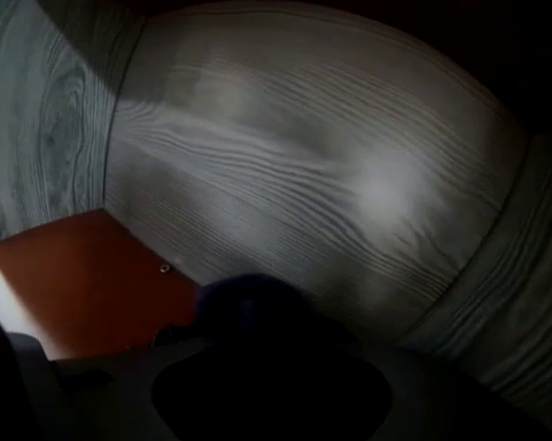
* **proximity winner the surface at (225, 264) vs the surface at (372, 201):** the surface at (372, 201)
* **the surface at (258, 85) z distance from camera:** 8.2 centimetres
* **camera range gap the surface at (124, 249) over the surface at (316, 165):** 3.8 centimetres
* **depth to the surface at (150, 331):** 8.6 centimetres
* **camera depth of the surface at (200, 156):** 10.1 centimetres
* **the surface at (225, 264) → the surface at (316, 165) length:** 8.3 centimetres
